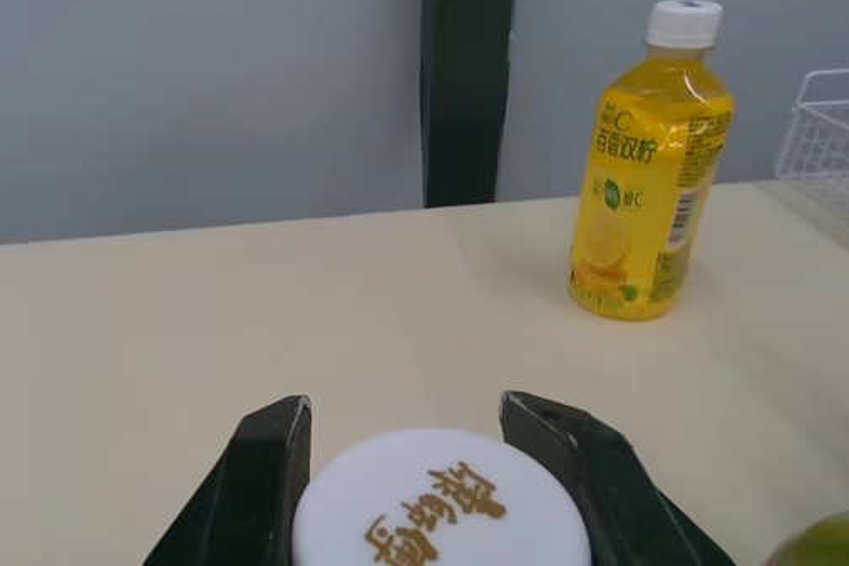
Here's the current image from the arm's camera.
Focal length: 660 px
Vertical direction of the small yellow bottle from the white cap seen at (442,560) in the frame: up
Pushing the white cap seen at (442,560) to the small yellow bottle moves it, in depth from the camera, farther
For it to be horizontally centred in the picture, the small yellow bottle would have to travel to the left.
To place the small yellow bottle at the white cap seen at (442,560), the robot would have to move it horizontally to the left in the image.
